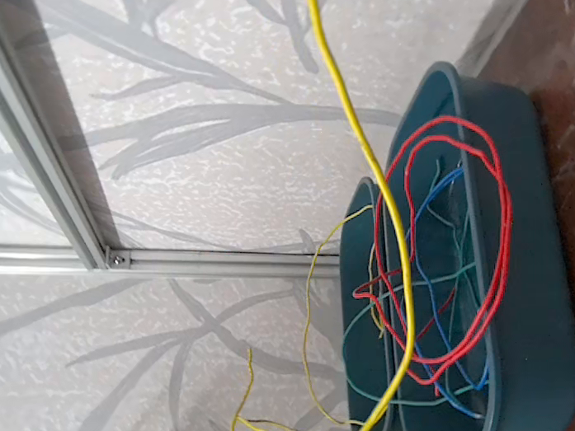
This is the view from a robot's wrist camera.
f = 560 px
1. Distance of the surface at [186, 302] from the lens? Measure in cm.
Approximately 92.0 centimetres.
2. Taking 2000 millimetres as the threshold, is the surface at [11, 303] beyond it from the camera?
Nope
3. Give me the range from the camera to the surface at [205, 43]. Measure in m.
Depth: 0.509 metres.
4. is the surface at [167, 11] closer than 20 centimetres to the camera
Nope
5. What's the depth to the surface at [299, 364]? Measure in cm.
90.0 centimetres, roughly.
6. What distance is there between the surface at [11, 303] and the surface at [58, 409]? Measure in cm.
I get 16.6 centimetres.
